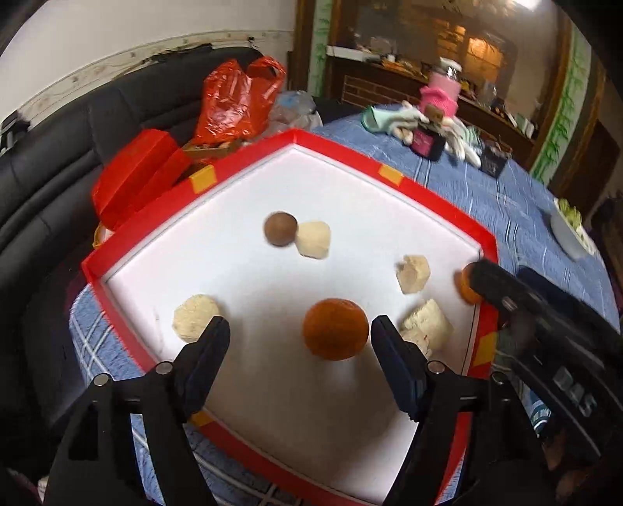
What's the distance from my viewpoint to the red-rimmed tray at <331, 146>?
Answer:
24.8 cm
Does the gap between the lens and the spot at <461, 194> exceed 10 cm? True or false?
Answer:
true
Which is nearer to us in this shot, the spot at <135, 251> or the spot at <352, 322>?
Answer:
the spot at <352, 322>
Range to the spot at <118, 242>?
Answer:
13.8 cm
